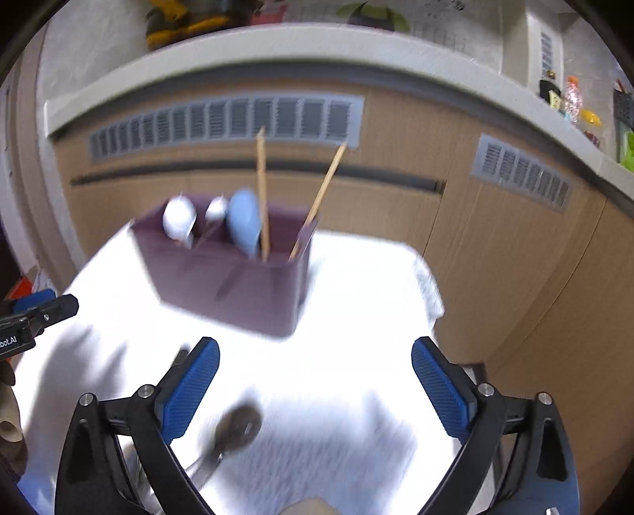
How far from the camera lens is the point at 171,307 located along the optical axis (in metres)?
0.255

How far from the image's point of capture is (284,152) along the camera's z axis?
0.342 m

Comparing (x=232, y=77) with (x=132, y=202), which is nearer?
(x=232, y=77)

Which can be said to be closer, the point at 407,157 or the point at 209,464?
the point at 209,464

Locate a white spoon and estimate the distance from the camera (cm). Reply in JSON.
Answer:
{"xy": [179, 222], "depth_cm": 23.5}

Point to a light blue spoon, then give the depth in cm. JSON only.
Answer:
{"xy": [243, 222], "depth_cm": 22.5}

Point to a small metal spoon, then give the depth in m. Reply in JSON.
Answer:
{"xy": [216, 210], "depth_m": 0.228}

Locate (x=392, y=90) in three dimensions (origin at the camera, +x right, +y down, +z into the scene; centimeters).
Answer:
(10.9, -25.3, 26.5)

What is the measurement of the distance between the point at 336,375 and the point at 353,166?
293mm

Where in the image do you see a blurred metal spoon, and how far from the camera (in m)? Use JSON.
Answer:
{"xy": [235, 432], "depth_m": 0.161}

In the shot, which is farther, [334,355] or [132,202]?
[132,202]

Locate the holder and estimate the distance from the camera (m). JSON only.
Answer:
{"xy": [233, 277], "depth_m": 0.194}

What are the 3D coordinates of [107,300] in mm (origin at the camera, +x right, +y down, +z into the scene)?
(-290, 44, 246)

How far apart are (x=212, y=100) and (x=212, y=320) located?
0.326 m

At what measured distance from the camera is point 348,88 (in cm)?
27.2

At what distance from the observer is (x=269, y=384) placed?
0.203 meters

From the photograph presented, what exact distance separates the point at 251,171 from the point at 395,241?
0.276 m

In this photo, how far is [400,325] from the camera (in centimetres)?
26.7

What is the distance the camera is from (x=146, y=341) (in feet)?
0.707

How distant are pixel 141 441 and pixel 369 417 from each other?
18.9 cm

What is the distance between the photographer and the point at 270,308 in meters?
0.209

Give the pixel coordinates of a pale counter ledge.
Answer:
(277, 44)

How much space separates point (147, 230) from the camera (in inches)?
8.76
